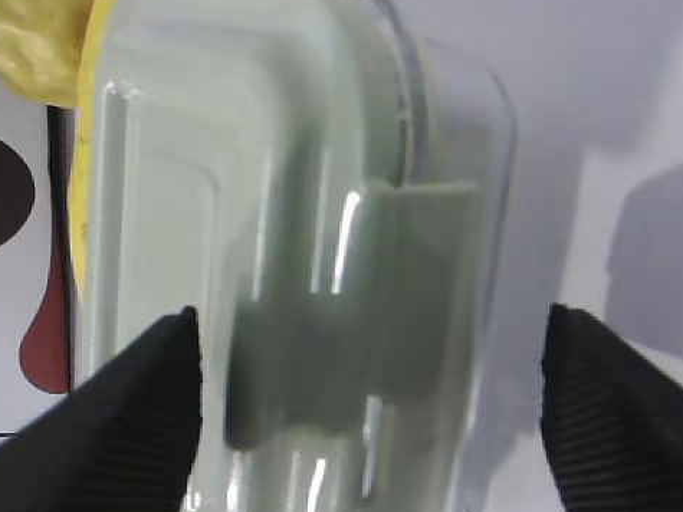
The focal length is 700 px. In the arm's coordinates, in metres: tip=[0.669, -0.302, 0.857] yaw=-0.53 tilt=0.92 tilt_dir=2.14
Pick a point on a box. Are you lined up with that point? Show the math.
Box: at (301, 249)
Spot straight below the gripper: (367, 354)
Gap right in the picture: about 0.000 m
Gap up in the picture: about 0.020 m
Picture right, in the arm's axes = (cos(yaw), sin(yaw)) = (cos(-0.53), sin(-0.53)) = (0.863, -0.506)
Picture up, in the arm's axes = (-sin(yaw), cos(yaw)) = (0.506, 0.863)
Move = gap right * picture right + gap up * picture up = 0.000 * (0.863, -0.506) + 0.020 * (0.506, 0.863) = (0.010, 0.017) m
New position = tip + move = (0.669, -0.302) + (0.010, 0.017) = (0.679, -0.285) m
Distance to move = sqrt(0.010^2 + 0.017^2) = 0.01972 m
Lined up (within 0.02 m)? 0.01972 < 0.02, so yes
